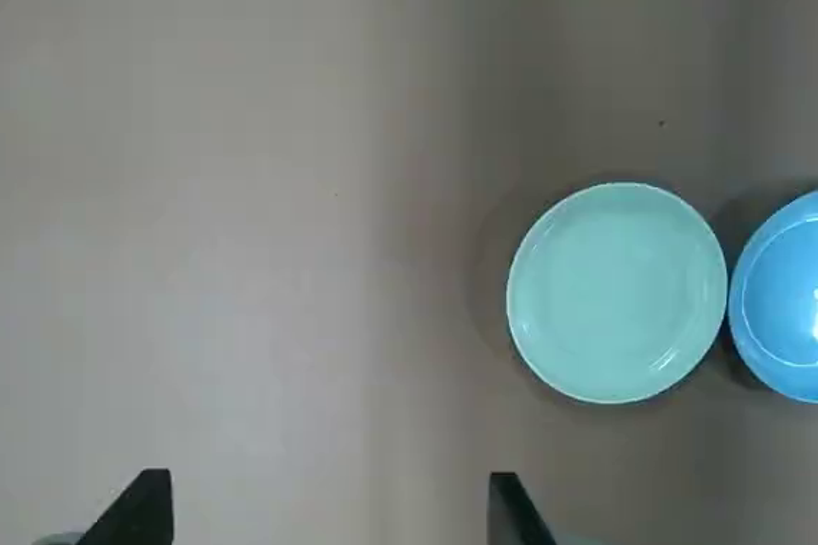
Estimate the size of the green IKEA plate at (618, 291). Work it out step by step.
Actual size ≈ 20.3 cm
Opposite edges: (617, 182), (617, 404)
Apparent size = 404 − 182 = 222 px
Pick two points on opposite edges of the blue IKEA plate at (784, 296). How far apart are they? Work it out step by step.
Actual size ≈ 16.1 cm
Opposite edges: (772, 213), (772, 389)
Apparent size = 389 − 213 = 176 px
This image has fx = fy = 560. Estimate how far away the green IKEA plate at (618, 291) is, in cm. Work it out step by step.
Distance = focal length × actual size ÷ apparent size = 560 × 20.3 ÷ 222 = 51.2 cm
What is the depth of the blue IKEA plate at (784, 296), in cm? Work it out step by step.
Distance = focal length × actual size ÷ apparent size = 560 × 16.1 ÷ 176 = 51.2 cm
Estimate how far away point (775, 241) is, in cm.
50.1
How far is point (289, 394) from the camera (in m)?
0.526
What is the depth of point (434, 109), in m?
0.494
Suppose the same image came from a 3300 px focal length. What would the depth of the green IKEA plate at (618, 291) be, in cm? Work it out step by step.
Distance = focal length × actual size ÷ apparent size = 3300 × 20.3 ÷ 222 = 301.8 cm
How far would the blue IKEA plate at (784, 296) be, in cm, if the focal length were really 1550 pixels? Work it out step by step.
Distance = focal length × actual size ÷ apparent size = 1550 × 16.1 ÷ 176 = 141.8 cm
